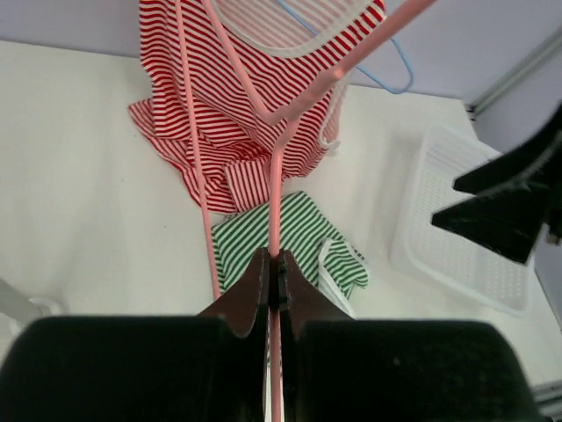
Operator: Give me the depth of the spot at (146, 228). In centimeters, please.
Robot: ~54.6 cm
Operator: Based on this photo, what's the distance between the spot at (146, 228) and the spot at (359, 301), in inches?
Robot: ~15.0 in
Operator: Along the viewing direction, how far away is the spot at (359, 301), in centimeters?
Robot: ~60.4 cm
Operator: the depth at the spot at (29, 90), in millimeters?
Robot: ~582 mm
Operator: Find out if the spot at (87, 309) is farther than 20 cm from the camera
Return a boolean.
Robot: true
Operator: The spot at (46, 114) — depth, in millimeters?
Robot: ~574 mm
